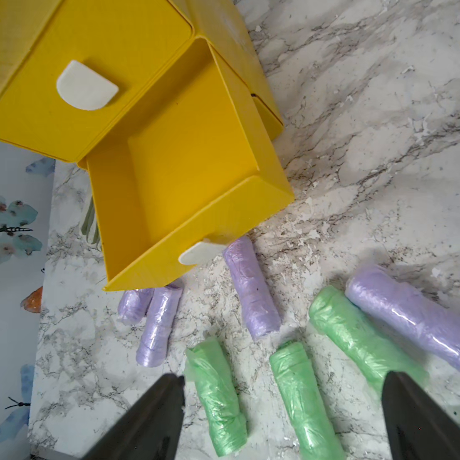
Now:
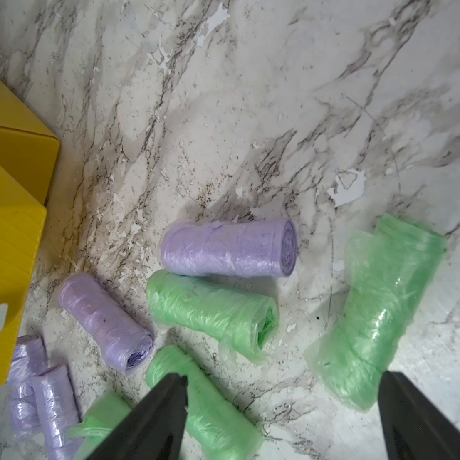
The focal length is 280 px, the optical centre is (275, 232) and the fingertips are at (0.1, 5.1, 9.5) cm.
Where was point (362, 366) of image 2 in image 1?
out of view
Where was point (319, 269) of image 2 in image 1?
out of view
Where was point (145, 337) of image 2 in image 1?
[278, 321]
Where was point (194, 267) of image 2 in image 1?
[377, 310]
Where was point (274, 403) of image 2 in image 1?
[369, 447]
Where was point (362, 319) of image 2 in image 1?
out of view
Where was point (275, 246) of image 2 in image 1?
out of view
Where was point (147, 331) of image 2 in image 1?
[279, 316]
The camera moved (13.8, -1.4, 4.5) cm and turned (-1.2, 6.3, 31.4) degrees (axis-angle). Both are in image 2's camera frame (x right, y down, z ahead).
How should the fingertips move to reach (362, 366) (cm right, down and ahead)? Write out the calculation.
Same point in image 1: out of view, so can't triangulate
Depth ≈ 15.5 cm
Right of the camera ≈ 4.8 cm
Down from the camera ≈ 6.9 cm
Offset = (right, down, depth) - fingertips = (4.8, 6.9, 15.5) - (0.1, 5.1, 9.5) = (4.7, 1.8, 6.0) cm
Is that point where the fingertips would close? no
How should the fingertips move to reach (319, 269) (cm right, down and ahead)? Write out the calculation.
Same point in image 1: out of view, so can't triangulate
Depth ≈ 19.6 cm
Right of the camera ≈ 3.1 cm
Down from the camera ≈ 2.4 cm
Offset = (right, down, depth) - fingertips = (3.1, 2.4, 19.6) - (0.1, 5.1, 9.5) = (3.0, -2.7, 10.1) cm
Is that point where the fingertips would close? no
